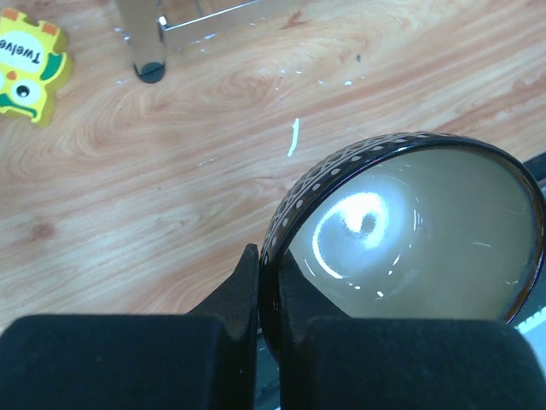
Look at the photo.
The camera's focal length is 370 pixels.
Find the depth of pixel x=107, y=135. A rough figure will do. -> 11 inches
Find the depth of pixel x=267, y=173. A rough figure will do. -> 12 inches
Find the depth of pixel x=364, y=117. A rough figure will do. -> 13 inches
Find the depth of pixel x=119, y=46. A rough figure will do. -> 11 inches
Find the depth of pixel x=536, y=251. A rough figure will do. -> 6 inches
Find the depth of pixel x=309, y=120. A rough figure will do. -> 13 inches
